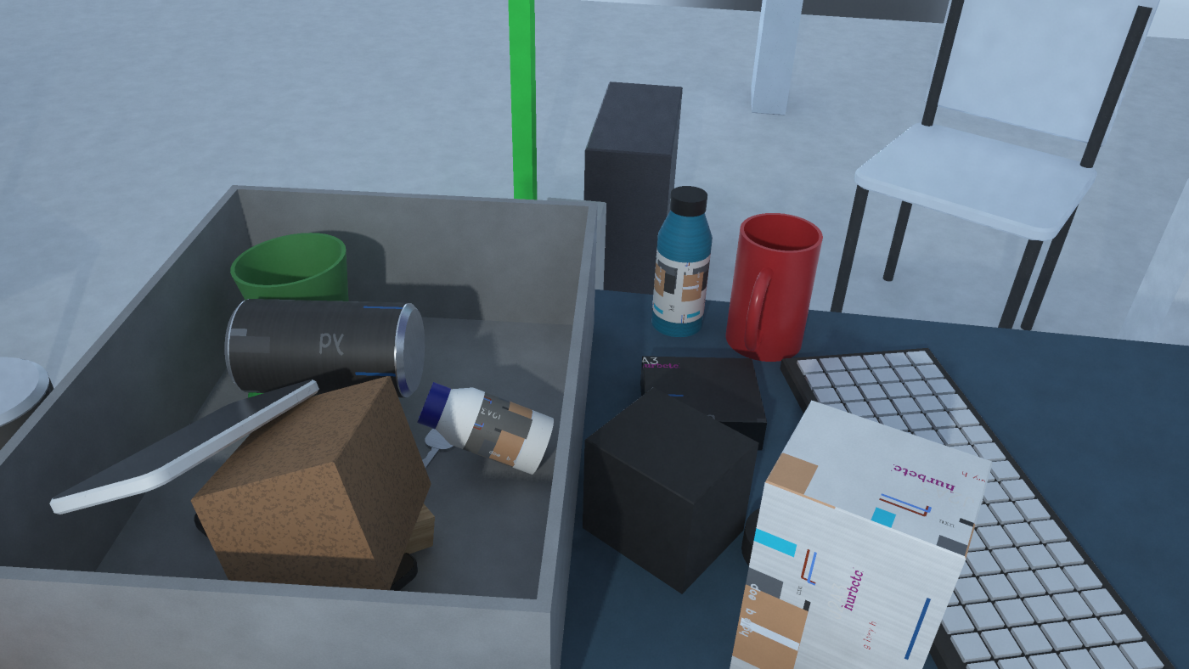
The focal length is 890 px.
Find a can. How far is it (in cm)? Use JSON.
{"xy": [324, 344], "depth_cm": 59.4}
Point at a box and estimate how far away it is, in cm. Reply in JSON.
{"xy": [667, 486], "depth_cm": 52.1}
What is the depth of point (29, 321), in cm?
225.4
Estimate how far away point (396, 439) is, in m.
0.523
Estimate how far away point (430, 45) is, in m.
4.107
